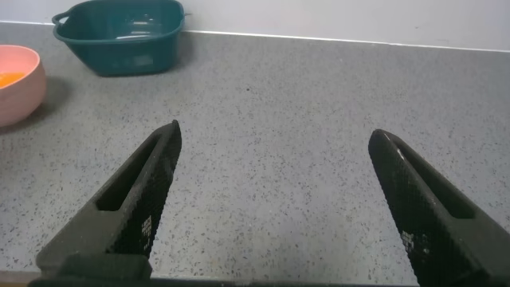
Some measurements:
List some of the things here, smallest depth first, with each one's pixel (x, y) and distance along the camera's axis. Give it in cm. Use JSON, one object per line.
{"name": "pink bowl", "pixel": [20, 98], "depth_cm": 33.5}
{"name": "teal plastic basket", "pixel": [111, 37], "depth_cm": 54.4}

